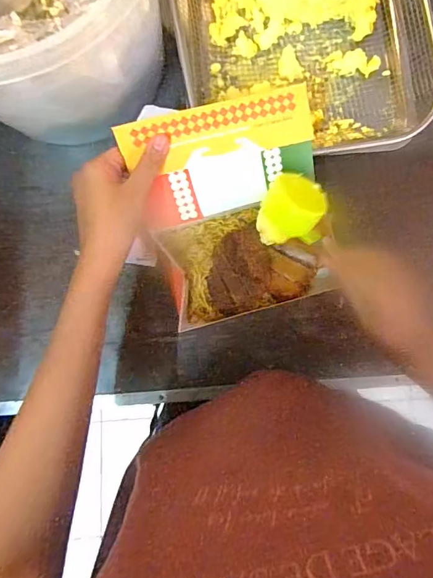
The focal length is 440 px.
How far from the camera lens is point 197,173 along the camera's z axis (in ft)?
1.37

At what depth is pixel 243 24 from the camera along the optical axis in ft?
1.62

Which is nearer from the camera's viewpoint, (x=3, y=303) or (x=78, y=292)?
(x=78, y=292)

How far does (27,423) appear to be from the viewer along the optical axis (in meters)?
0.34

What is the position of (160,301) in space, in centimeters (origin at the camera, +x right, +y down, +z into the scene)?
(-5.8, 1.0, 50.5)

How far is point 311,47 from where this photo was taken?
0.49 metres

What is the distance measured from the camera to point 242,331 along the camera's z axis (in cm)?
51.1

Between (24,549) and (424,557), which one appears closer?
(424,557)

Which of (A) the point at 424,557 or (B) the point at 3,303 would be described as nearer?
(A) the point at 424,557

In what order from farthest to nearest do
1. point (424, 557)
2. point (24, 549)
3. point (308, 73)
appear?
point (308, 73), point (24, 549), point (424, 557)

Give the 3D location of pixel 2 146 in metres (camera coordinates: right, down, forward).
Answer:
(-0.234, -0.163, 0.517)

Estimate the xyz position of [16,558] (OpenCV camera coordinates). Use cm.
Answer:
(-11.9, 16.2, 31.2)

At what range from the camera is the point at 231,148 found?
0.41 meters

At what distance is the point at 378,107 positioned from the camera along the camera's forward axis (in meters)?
0.48

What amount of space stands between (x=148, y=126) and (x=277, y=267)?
18.6cm

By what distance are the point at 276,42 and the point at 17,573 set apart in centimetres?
53.6

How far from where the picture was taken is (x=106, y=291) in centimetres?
37.2

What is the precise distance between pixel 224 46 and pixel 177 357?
0.36 metres

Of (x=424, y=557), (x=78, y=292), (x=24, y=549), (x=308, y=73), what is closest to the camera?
(x=424, y=557)

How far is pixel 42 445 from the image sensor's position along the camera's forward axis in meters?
0.34

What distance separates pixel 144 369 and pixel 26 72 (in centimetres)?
31.1

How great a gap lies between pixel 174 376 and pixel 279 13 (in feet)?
1.43

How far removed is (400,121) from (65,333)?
413mm
